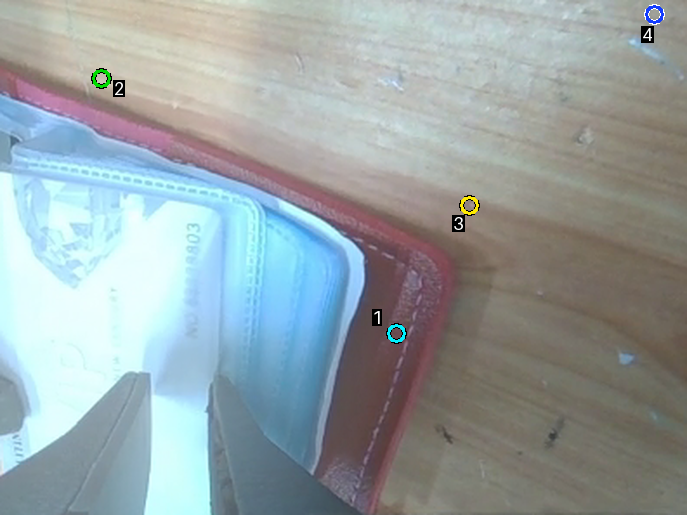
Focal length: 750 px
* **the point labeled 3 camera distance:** 11.3 cm
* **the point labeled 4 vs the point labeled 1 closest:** the point labeled 4
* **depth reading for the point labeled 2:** 14.3 cm
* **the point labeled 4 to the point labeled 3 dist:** 3.3 cm
